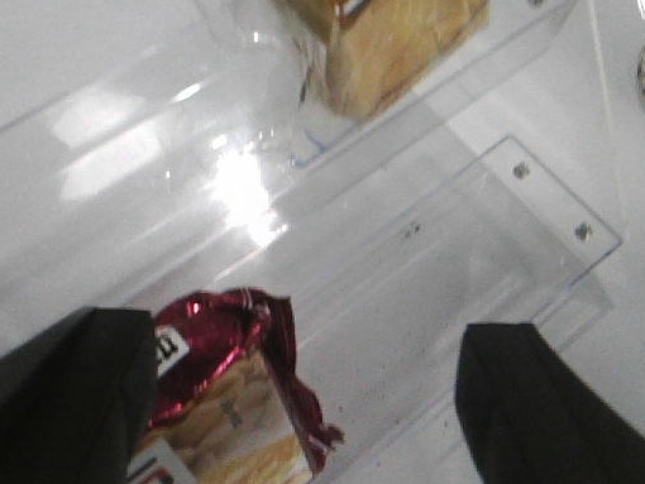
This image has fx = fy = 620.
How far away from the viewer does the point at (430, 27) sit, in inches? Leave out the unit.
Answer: 8.9
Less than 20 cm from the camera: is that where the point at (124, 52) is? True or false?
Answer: false
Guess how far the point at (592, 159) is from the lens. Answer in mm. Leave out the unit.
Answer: 367
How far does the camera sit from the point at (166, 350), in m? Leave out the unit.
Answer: 0.185
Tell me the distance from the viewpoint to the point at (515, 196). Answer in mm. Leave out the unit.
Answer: 354
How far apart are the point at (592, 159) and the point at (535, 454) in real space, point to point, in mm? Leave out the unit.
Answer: 326
